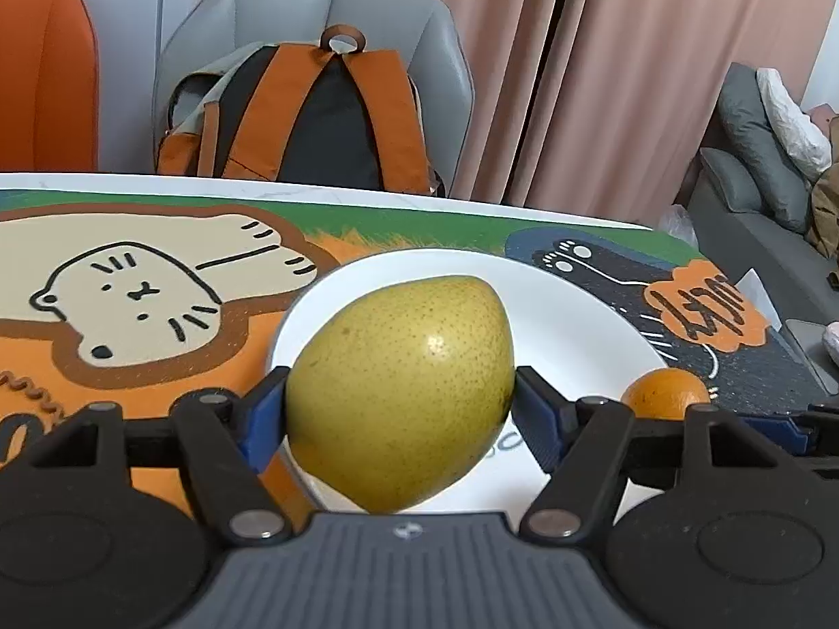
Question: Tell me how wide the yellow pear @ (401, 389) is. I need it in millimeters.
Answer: 61 mm

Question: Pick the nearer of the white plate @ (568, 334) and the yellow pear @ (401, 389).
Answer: the yellow pear

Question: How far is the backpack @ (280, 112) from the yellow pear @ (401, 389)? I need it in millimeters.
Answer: 560 mm

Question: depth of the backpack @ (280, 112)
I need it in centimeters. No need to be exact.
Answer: 61 cm

